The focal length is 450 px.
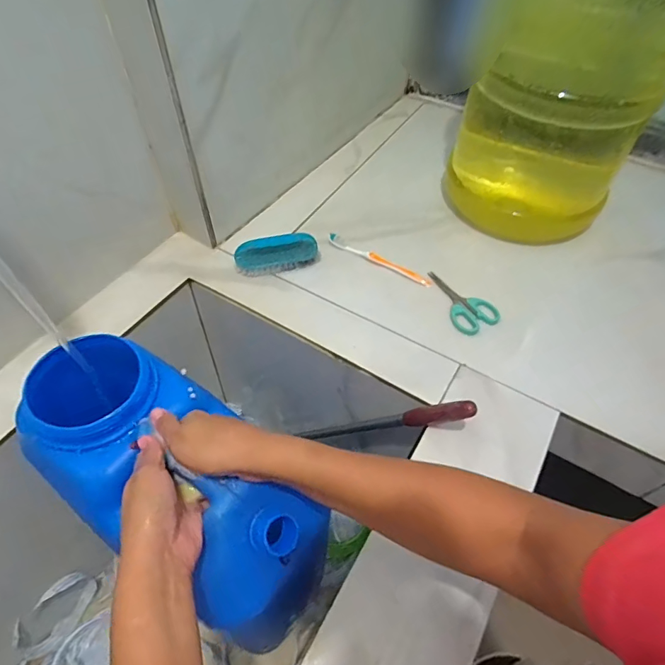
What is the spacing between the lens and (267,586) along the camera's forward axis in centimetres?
38.1

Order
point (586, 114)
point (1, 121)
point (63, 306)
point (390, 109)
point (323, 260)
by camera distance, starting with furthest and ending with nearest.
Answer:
point (390, 109) > point (323, 260) > point (63, 306) > point (586, 114) > point (1, 121)

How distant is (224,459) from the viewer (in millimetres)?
349

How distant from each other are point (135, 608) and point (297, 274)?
479 mm

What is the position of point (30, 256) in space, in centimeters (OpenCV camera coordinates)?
(-35.2, -8.9, 52.8)

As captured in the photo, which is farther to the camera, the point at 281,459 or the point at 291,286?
the point at 291,286

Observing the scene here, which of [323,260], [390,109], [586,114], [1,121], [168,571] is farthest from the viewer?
[390,109]

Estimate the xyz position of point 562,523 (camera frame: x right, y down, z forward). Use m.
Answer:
(0.144, 0.120, 0.284)

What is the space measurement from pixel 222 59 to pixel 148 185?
0.196m

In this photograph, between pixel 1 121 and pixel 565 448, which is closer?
pixel 1 121

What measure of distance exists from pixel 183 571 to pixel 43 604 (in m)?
0.535

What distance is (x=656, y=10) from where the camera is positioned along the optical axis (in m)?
0.520

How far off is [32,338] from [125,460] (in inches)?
9.66

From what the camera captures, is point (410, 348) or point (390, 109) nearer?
point (410, 348)

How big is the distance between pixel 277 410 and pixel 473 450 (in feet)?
1.490

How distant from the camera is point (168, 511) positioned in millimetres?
335

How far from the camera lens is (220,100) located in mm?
584

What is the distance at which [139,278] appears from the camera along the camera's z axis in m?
0.655

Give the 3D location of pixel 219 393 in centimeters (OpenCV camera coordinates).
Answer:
(-21.8, 11.8, 87.6)

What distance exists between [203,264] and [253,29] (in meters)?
0.317

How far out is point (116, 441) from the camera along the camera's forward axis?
0.435 metres

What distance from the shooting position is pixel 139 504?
0.334 metres

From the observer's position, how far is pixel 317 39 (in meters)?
0.687
